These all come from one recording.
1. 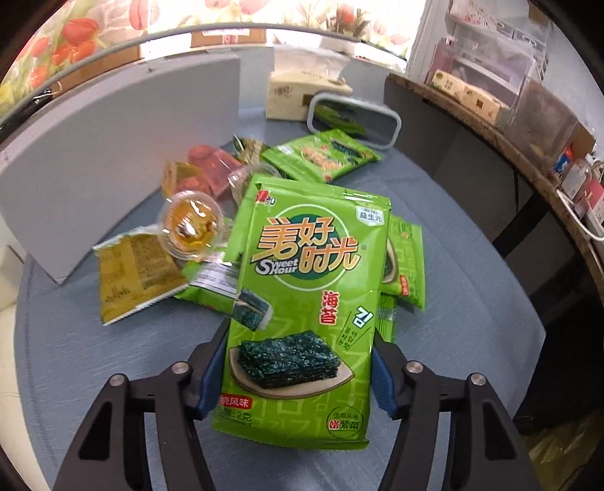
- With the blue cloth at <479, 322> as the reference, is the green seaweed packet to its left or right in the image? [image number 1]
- left
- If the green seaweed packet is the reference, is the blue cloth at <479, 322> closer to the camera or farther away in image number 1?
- farther
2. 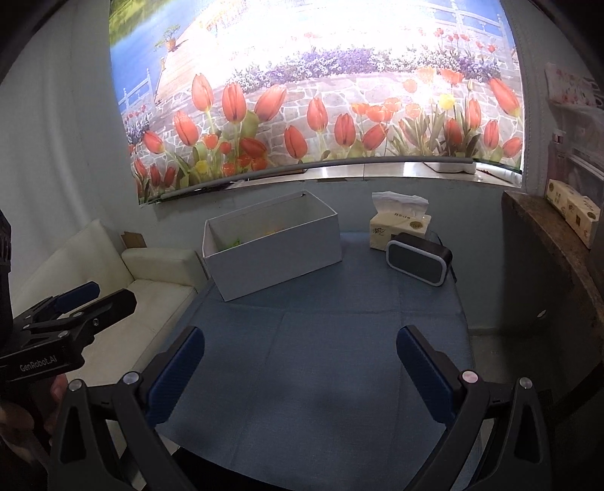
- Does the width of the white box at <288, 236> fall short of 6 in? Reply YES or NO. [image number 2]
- NO
